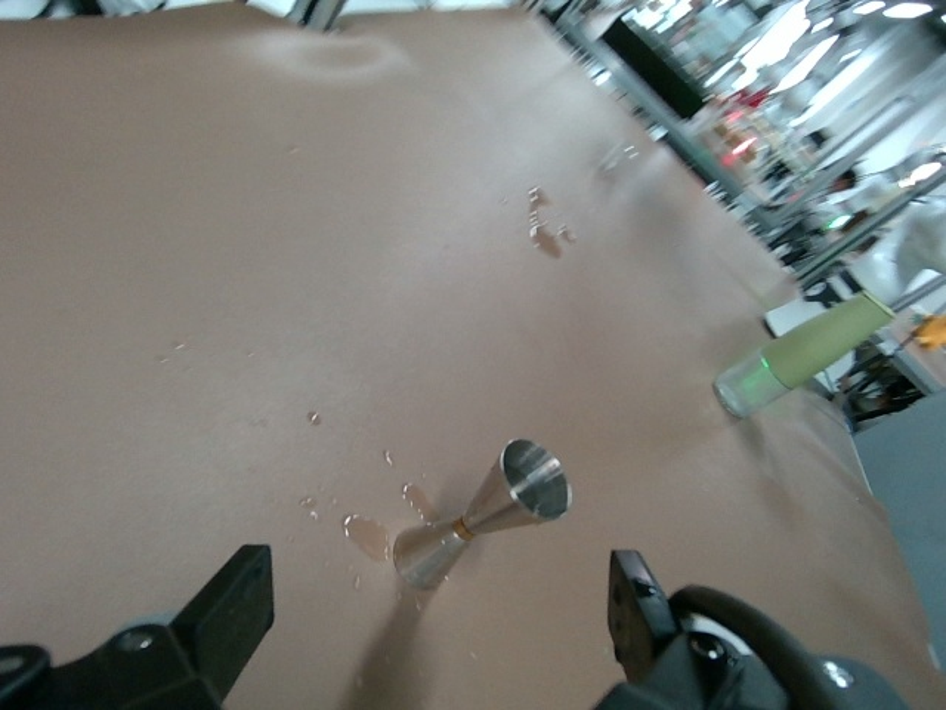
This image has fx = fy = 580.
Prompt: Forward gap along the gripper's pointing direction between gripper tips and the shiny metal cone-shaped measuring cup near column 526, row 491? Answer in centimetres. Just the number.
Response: 14.3

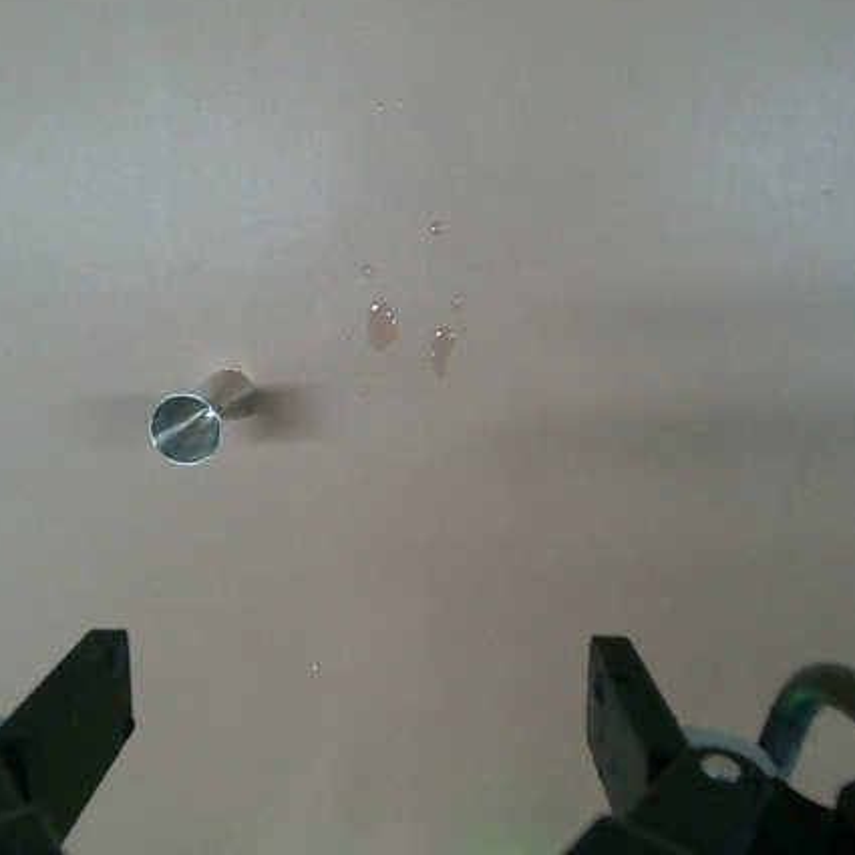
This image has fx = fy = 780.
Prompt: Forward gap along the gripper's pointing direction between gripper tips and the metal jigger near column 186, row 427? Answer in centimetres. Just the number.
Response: 36.2

